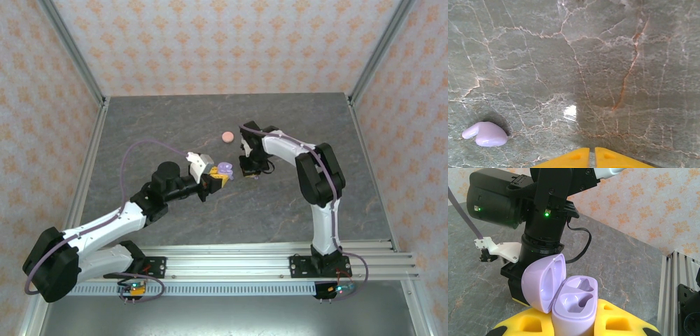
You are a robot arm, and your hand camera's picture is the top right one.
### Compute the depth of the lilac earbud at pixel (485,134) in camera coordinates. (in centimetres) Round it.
10 centimetres

